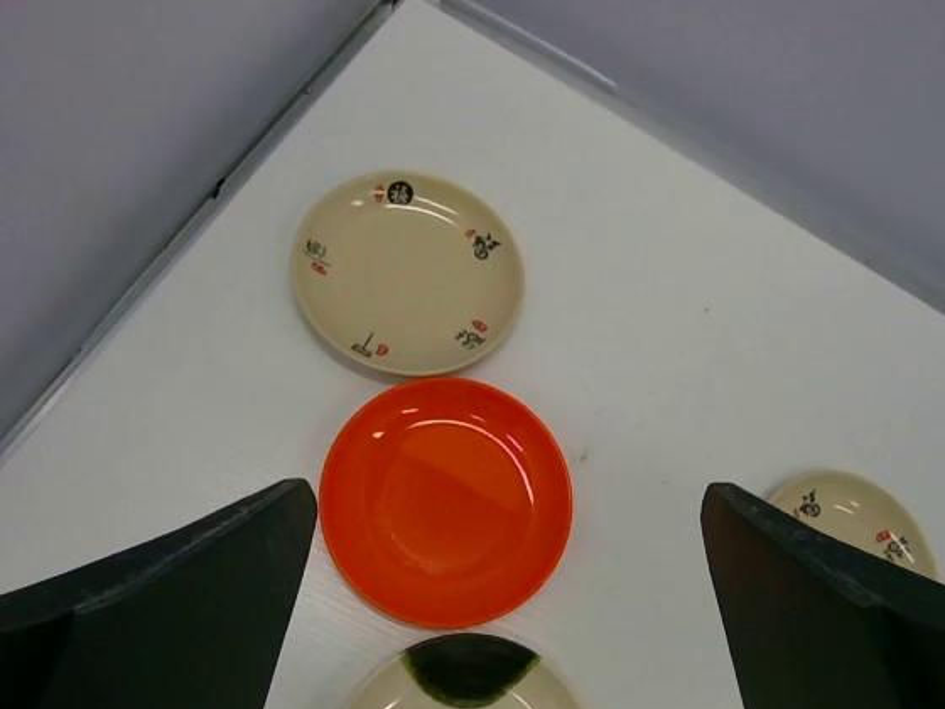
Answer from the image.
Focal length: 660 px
Query: If a marble started at the cream plate at pixel 841,505 and rolled straight toward the left edge of the photo, would it cross the photo's centre line?
Result: yes
Query: If the cream plate at pixel 841,505 swapped spots with whatever lies at the centre of the frame, would the centre item head right or left?
Result: right
